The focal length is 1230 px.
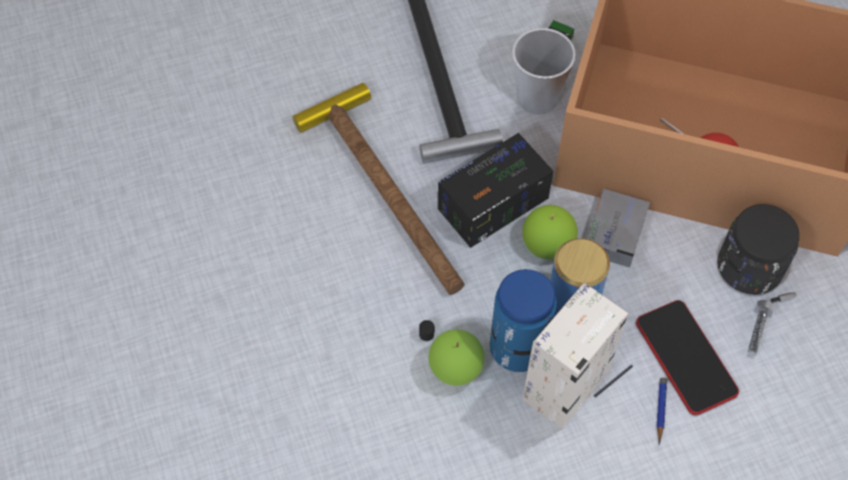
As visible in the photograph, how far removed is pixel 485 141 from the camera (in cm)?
165.7

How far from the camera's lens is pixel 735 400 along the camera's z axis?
150.0 cm

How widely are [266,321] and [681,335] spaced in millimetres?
520

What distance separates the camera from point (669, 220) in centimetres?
162.5

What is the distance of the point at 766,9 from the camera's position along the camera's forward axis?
5.287 ft

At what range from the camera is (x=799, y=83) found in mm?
1715

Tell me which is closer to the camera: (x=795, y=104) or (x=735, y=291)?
(x=735, y=291)

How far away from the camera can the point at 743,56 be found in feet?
5.580

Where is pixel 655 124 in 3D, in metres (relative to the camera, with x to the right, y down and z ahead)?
(0.319, -0.159, 1.697)

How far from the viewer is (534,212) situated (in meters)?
1.565

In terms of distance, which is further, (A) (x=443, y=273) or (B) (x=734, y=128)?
(B) (x=734, y=128)

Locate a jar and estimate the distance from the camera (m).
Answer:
(520, 317), 1.390 m

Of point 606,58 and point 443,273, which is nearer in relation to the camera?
point 443,273

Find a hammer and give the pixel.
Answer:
(446, 98)

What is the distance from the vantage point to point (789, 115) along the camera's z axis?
1705mm

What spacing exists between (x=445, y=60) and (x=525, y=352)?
0.496m

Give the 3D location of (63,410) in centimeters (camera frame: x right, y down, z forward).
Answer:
(-43.7, 20.6, 149.1)

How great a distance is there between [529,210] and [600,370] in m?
0.271

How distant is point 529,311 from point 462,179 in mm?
249
